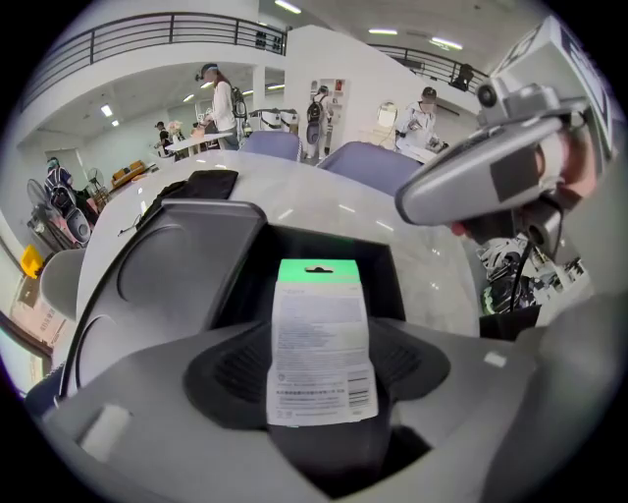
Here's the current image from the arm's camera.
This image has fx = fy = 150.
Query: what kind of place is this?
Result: large indoor room with people working
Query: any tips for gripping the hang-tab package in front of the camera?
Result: Grip it gently by its sides so the packaging doesn't get crushed.
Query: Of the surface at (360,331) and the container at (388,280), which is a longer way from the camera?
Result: the container at (388,280)
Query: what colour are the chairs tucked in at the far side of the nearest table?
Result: They're a bluish purple.
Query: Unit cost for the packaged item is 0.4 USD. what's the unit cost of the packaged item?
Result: 0.4 USD
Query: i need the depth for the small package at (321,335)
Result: Approximately 8.9 centimeters.
